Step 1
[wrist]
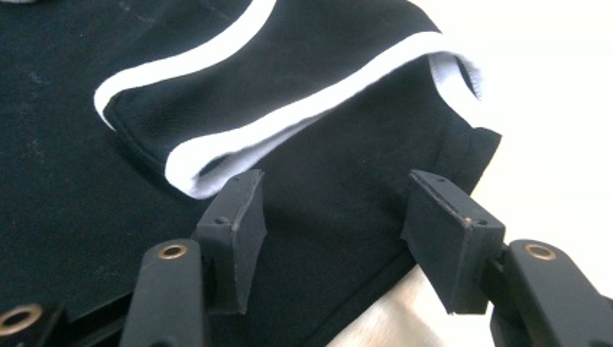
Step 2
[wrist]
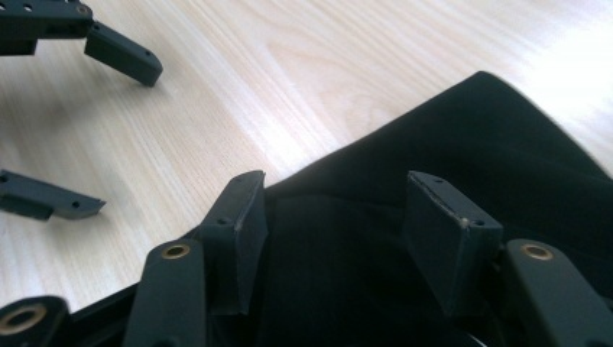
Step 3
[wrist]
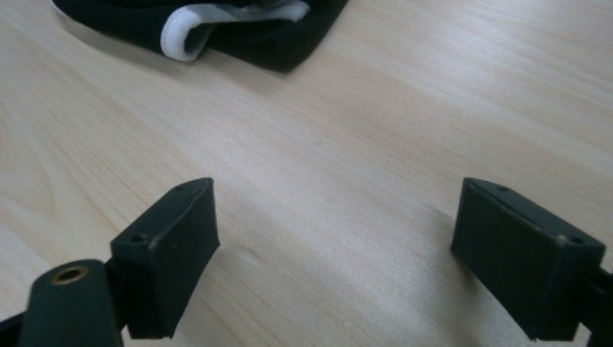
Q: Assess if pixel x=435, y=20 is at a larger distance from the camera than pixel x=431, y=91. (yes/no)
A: Yes.
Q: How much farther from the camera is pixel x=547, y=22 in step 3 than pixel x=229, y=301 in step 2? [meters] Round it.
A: 0.08
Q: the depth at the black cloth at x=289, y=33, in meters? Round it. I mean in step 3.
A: 0.14
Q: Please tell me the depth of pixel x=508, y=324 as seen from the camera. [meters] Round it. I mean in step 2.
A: 0.06
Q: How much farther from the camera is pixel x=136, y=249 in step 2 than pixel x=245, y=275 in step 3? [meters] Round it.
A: 0.05
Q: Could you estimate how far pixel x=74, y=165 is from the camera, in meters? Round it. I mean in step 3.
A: 0.13
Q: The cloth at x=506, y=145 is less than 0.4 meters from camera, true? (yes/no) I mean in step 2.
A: Yes.
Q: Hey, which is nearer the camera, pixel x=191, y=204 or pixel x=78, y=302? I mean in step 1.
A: pixel x=78, y=302
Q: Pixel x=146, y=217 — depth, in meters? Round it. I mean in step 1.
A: 0.13
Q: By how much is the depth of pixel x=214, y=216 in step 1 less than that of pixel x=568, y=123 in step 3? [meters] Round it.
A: 0.05
